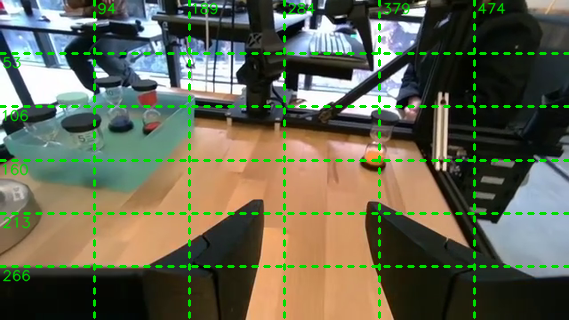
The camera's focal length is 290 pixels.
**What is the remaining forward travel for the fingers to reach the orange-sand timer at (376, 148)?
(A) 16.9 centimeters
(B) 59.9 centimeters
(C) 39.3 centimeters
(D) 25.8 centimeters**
C

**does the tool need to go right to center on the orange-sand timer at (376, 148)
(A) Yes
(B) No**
A

